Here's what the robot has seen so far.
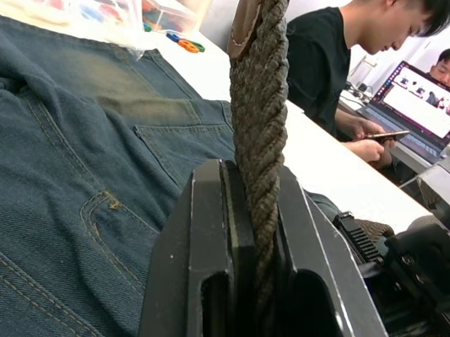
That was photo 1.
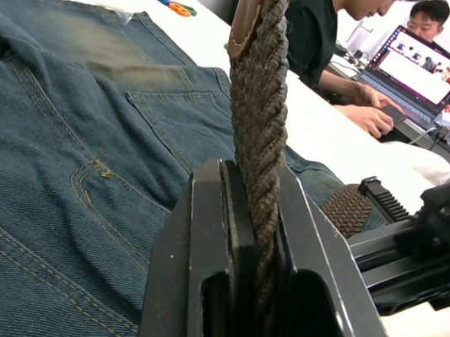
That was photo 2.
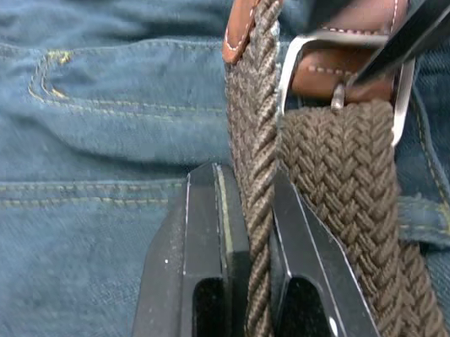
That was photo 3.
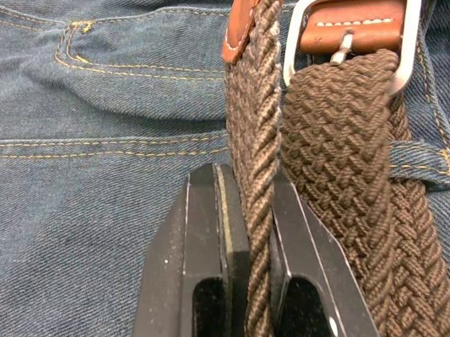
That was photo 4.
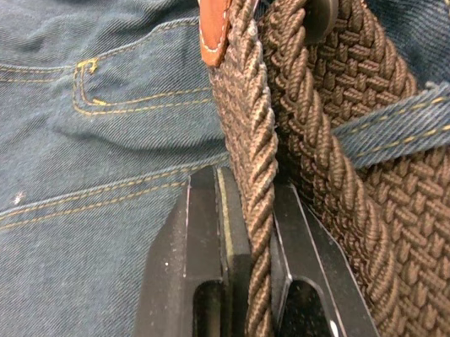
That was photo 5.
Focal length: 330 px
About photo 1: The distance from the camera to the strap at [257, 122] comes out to 6.9 cm.
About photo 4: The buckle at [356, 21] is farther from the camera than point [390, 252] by 2.6 cm.
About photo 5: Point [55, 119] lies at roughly 17.1 cm from the camera.
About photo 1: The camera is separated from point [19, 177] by 21.6 cm.
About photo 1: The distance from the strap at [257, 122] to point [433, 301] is 13.2 cm.
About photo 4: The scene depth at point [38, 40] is 17.7 cm.
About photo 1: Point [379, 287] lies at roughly 17.3 cm from the camera.
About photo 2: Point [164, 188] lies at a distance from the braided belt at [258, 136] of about 18.0 cm.
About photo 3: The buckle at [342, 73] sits 10.8 cm from the camera.
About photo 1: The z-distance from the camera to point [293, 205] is 6.6 cm.
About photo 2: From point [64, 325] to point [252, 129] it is 13.5 cm.
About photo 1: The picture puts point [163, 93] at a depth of 44.3 cm.
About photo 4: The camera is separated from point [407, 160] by 9.2 cm.
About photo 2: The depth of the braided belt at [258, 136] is 6.8 cm.
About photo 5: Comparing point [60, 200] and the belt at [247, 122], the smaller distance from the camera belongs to the belt at [247, 122].
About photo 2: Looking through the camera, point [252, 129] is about 7.1 cm away.
